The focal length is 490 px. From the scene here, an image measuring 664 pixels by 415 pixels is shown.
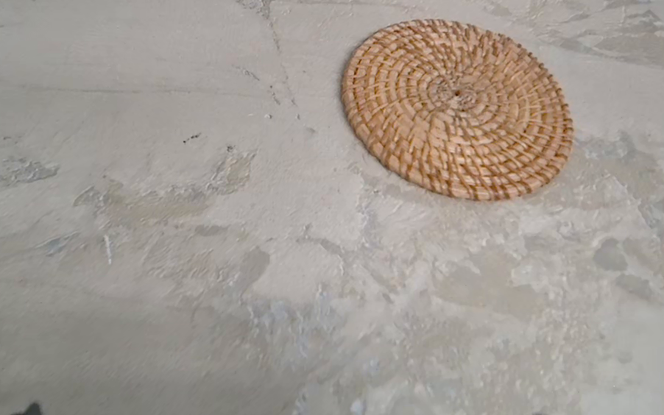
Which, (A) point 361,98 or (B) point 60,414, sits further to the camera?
(A) point 361,98

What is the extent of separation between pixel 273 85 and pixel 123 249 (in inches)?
3.96

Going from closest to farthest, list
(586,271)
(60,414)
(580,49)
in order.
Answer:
(60,414) < (586,271) < (580,49)

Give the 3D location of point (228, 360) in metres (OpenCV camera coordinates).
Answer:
(-0.035, 0.047, 0.166)

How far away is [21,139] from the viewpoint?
20.1 cm

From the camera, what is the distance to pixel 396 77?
0.243m

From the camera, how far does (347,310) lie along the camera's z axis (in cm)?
17.9

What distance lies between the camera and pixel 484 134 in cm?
22.9

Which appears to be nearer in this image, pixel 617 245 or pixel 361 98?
pixel 617 245

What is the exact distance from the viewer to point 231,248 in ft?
0.614

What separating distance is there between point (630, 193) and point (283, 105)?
0.155m

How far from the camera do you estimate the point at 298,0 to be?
27.0 cm

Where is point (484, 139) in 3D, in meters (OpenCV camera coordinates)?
(0.067, -0.030, 0.228)

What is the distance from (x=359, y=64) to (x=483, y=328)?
0.130 meters

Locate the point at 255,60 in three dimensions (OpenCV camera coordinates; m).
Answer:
(-0.040, -0.070, 0.243)

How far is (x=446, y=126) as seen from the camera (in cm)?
23.0

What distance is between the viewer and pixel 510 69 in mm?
255

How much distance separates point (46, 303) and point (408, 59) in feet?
0.626

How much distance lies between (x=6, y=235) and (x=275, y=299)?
0.344 feet

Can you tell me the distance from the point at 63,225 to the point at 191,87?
84mm

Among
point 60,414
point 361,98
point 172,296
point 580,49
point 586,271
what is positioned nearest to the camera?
point 60,414

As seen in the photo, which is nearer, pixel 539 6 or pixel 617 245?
pixel 617 245

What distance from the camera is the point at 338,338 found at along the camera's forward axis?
0.174 meters
